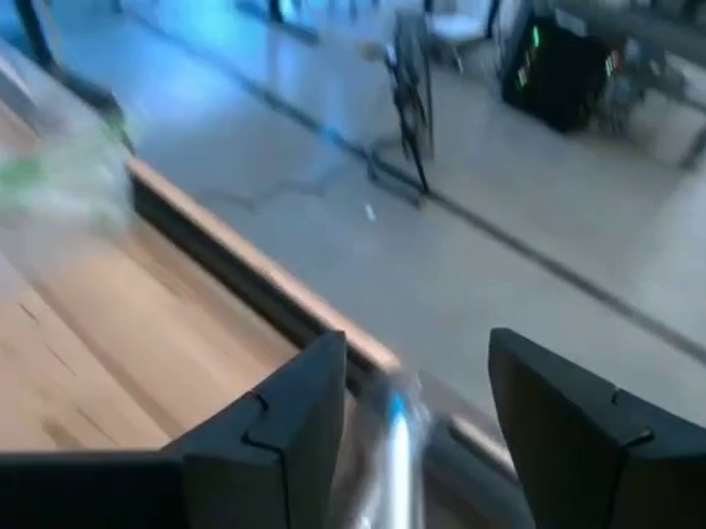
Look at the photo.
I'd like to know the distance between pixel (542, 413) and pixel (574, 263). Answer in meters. 1.86
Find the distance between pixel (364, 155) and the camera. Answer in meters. 2.10
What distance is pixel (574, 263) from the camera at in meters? 1.76
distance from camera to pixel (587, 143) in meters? 2.44
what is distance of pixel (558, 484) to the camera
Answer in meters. 0.07
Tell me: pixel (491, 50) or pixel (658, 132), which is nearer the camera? pixel (658, 132)
